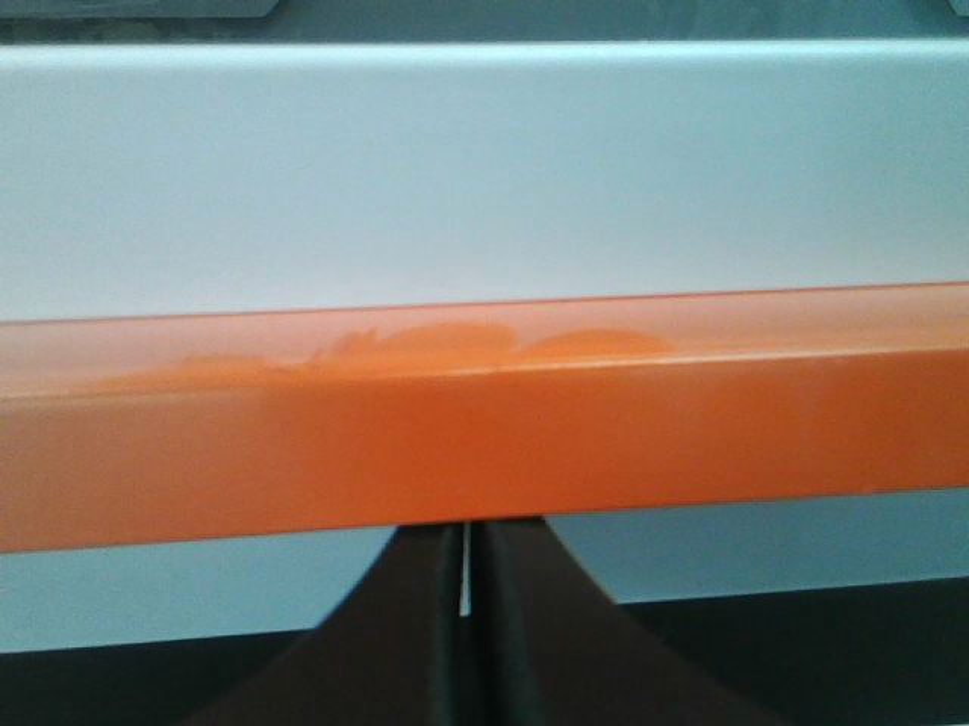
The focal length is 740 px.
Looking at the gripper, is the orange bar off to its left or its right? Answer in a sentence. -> I'd say left.
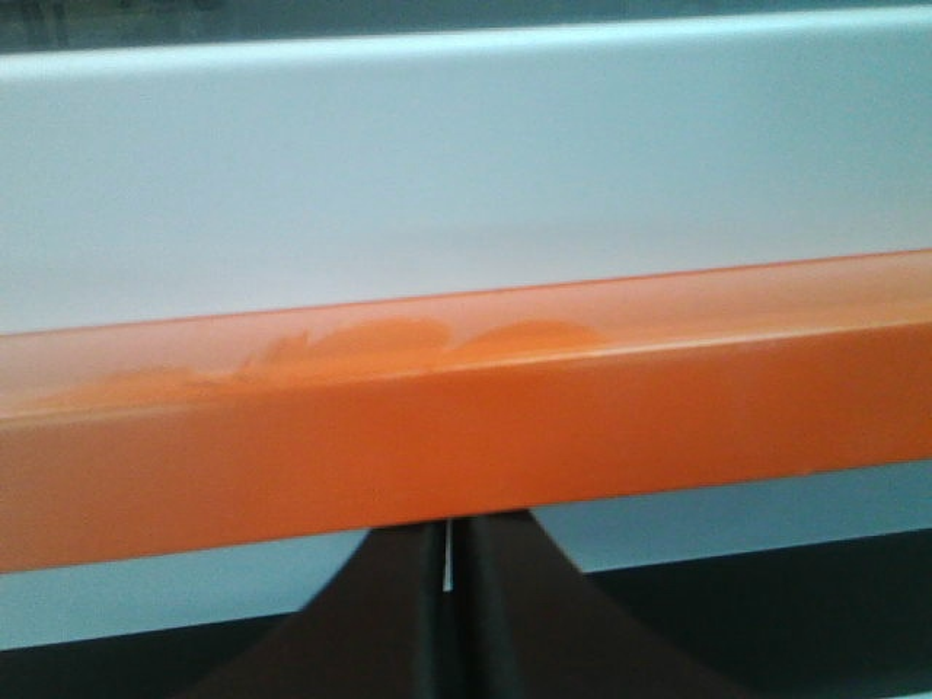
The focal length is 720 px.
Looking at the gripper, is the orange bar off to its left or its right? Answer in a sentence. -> I'd say left.
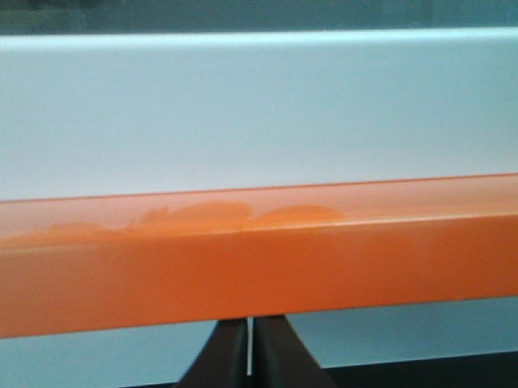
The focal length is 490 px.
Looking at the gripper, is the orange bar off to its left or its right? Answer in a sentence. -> I'd say left.
